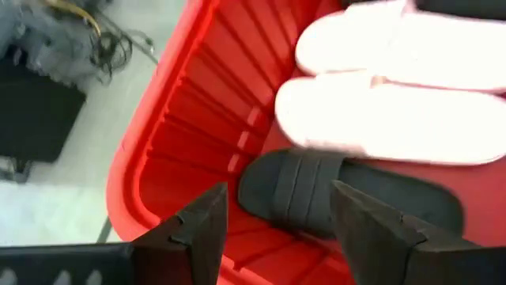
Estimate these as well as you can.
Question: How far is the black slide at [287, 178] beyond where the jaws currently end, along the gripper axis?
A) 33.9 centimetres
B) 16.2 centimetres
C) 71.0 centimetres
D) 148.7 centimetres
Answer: B

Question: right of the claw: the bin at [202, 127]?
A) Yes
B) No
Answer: B

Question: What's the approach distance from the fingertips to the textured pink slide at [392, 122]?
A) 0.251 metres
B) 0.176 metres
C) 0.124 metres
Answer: B

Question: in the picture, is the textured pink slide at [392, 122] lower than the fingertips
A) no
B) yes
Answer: A

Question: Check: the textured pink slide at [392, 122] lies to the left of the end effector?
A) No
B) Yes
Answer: A

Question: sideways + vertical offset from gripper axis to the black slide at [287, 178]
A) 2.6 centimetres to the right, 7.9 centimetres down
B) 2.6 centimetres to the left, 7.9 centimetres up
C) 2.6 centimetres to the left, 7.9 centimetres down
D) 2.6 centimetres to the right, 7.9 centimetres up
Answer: A

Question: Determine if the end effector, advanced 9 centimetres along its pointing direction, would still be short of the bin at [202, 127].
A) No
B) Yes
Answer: B

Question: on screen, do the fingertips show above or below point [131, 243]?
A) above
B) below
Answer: A

